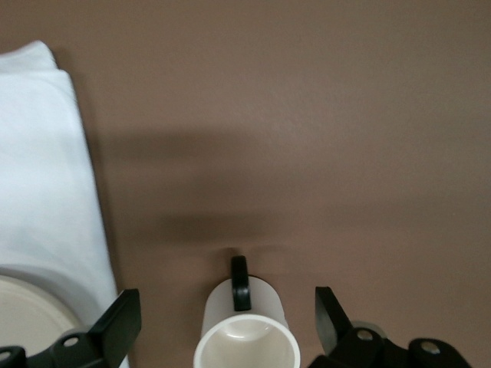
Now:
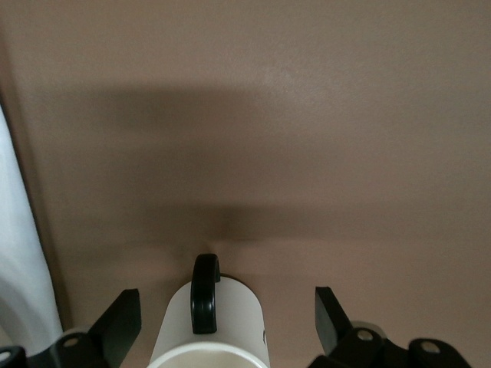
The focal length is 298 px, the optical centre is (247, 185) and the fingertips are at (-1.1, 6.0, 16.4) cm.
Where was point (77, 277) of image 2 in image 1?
[135, 282]
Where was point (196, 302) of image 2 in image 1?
[235, 288]
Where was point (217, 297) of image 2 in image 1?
[248, 289]
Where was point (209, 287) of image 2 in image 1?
[244, 277]
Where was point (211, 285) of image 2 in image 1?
[245, 277]
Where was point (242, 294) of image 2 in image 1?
[265, 288]
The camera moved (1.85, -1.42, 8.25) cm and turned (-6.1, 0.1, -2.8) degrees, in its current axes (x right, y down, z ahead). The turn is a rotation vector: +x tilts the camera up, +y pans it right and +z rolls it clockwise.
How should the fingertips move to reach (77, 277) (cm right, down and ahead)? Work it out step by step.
In image 1: (135, 282)
Lens distortion: small
With the camera's turn undone = (135, 282) rotated by (6.1, -0.1, 2.8) degrees = (134, 243)
Disparity in x = 134 - 77 = 57 px
Pixels from centre = 134 - 247 = -113 px
Depth = (focal length * move right - pixels from centre * move ahead) / disparity = (298 * 1.85 - (-113) * 8.25) / 57 = (551.3 - (-932.25)) / 57 = 1483.55 / 57 = 26.0 cm
Right of the camera: about -15.0 cm
Down from the camera: about 8.2 cm
From the fingertips = (right, down, depth) - fingertips = (-15.0, 8.2, 26.0) - (-1.1, 6.0, 16.4) = (-13.9, 2.2, 9.6) cm
If I closed now, would that point be between the fingertips? no
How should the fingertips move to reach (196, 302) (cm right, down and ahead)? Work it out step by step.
In image 1: (235, 288)
Lens distortion: small
With the camera's turn undone = (235, 288) rotated by (6.1, -0.1, 2.8) degrees = (231, 253)
Disparity in y = 253 - 302 = -49 px
Pixels from centre = 253 - 185 = 68 px
Depth = (focal length * move down - pixels from centre * move ahead) / disparity = (298 * (-1.42) - 68 * 8.25) / (-49) = (-423.16 - 561) / (-49) = -984.16 / (-49) = 20.1 cm
Right of the camera = (x - centre x) * depth / focal length = (196 - 247) * 20.1 / 298 = -3.4 cm
Down from the camera = (y - centre y) * depth / focal length = (302 - 185) * 20.1 / 298 = 7.9 cm
From the fingertips = (right, down, depth) - fingertips = (-3.4, 7.9, 20.1) - (-1.1, 6.0, 16.4) = (-2.3, 1.9, 3.7) cm
If I closed now, would that point be between the fingertips? no
